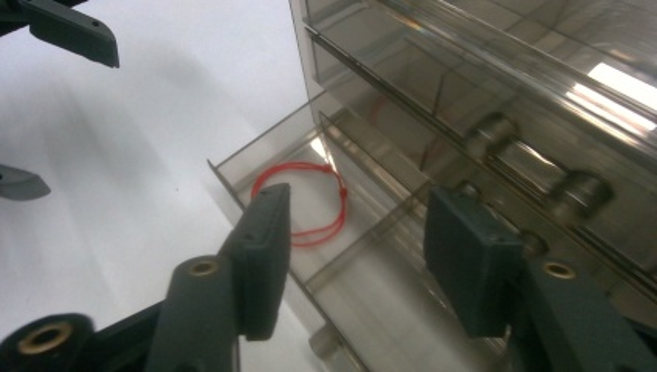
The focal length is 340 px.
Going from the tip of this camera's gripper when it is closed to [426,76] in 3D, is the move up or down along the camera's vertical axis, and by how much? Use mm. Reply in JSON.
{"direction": "up", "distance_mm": 42}

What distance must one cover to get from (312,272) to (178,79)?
0.602 ft

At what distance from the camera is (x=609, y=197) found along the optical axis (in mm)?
78

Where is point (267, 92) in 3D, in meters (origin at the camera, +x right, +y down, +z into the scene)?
(-0.043, -0.066, 0.237)

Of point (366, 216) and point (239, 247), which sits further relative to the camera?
point (366, 216)

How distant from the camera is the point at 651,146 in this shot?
2.56 inches

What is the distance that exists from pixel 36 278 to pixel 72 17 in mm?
138

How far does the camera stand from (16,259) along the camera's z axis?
0.188 m

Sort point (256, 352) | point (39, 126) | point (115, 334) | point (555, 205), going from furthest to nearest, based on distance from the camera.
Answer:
point (39, 126)
point (256, 352)
point (555, 205)
point (115, 334)

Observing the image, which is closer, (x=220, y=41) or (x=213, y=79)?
(x=213, y=79)

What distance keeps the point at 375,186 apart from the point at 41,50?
0.317 meters

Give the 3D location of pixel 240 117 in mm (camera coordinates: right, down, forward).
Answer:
(-59, -46, 228)

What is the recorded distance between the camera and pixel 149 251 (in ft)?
0.600

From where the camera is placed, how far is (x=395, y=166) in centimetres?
17.2

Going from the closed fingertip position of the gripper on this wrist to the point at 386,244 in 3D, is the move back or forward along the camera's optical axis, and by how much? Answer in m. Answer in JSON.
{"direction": "forward", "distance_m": 0.057}

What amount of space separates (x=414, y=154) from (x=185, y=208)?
0.133 metres

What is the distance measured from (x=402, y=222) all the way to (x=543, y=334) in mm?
118

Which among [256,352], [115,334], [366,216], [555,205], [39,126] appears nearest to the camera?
[115,334]

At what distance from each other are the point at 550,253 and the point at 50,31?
24.3 cm

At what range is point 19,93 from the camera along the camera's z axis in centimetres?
26.3

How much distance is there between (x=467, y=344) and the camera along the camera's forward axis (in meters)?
0.143

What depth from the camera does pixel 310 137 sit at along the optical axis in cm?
20.8

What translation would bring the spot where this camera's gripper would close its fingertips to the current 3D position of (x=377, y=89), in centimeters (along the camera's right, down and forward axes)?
(1.1, -4.6, 2.5)

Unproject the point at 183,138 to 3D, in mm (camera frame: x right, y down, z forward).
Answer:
(-95, -31, 222)

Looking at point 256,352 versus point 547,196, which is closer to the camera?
point 547,196

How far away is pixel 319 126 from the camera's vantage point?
202mm

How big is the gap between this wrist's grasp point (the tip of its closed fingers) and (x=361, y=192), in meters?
0.074
